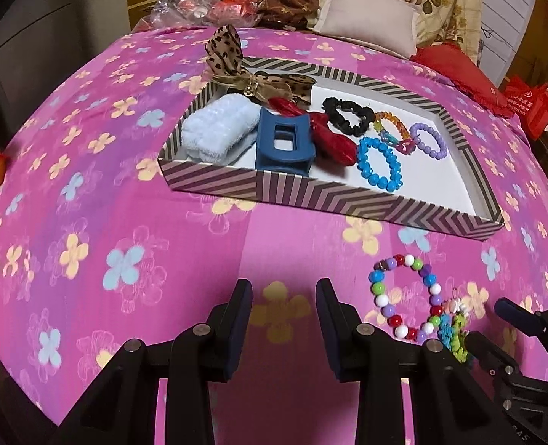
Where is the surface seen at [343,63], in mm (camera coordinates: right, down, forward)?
(125, -298, 350)

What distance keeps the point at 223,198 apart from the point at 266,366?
0.424 feet

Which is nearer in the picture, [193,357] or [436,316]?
[193,357]

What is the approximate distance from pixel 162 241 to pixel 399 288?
184mm

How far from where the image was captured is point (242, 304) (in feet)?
0.318

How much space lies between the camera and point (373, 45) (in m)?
0.611

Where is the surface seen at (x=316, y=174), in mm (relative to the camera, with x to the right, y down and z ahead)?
(38, -43, 205)

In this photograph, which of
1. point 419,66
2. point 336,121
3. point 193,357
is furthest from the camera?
point 419,66

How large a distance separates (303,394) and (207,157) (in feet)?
0.606

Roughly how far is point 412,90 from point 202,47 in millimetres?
462

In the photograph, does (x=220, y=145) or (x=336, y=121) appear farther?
(x=336, y=121)

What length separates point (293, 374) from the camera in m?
0.123

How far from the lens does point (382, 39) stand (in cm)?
58.5

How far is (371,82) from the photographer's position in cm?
27.1

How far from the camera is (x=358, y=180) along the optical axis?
20.5 cm

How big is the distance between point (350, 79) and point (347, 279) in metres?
0.277

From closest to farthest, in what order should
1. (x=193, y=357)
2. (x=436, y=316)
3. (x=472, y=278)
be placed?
1. (x=193, y=357)
2. (x=436, y=316)
3. (x=472, y=278)

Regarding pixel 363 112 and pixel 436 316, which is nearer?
pixel 436 316

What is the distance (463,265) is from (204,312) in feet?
0.746

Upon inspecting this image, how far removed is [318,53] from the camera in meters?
0.399

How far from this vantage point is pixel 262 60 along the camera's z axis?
27.2cm

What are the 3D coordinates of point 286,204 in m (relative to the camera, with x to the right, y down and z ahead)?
(0.010, -0.014, 0.187)

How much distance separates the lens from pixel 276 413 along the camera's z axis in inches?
4.27
